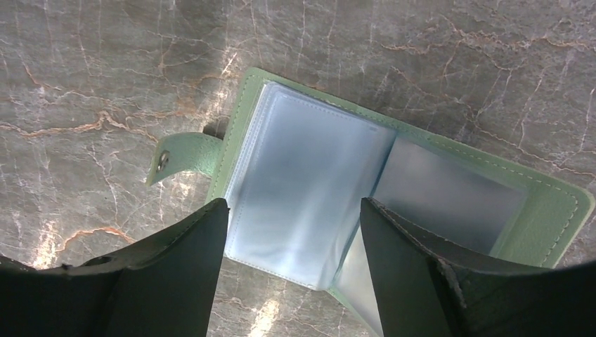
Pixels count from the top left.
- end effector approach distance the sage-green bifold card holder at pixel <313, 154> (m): 0.020
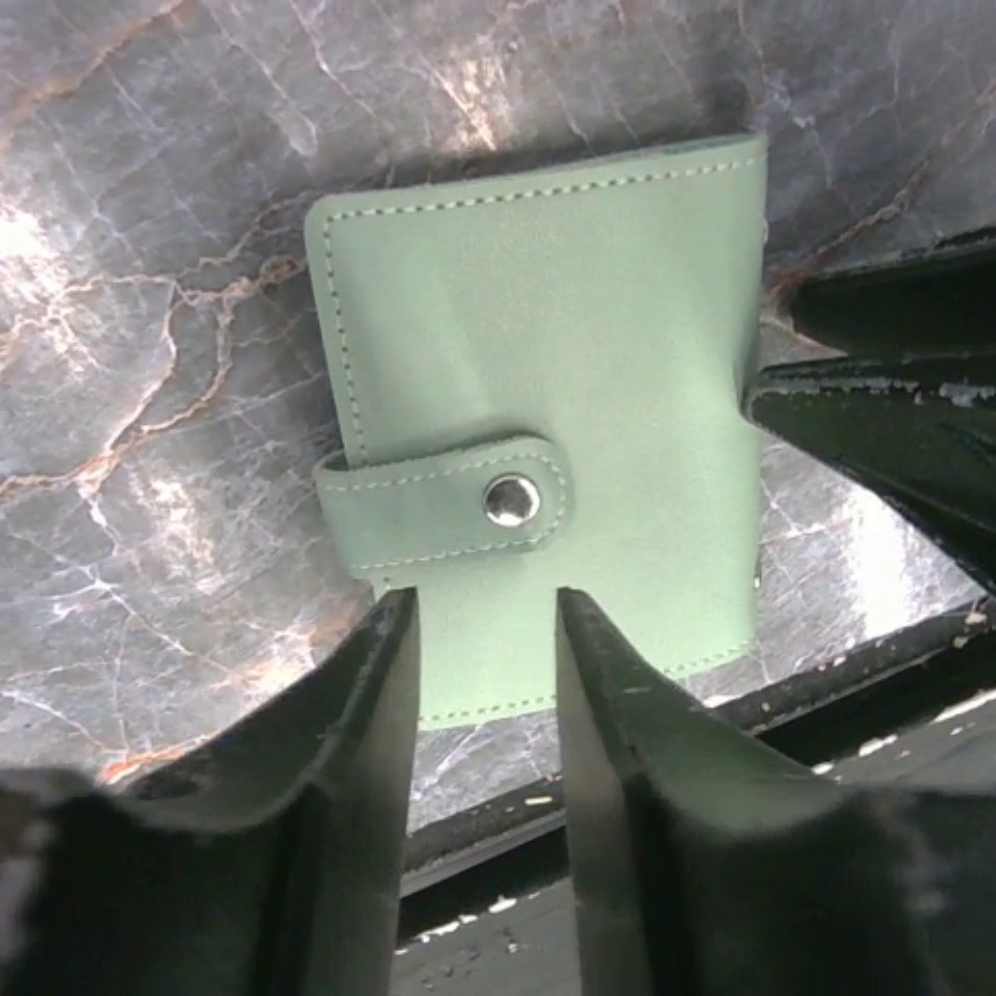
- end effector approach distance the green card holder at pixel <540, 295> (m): 0.040
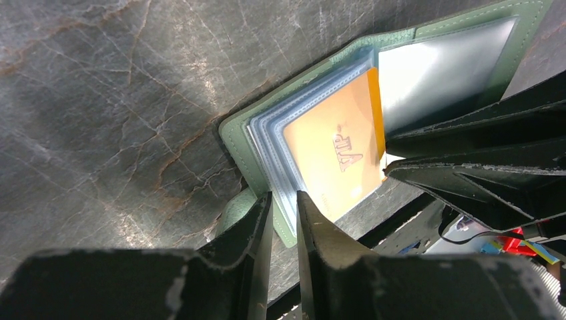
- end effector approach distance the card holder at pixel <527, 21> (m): 0.062
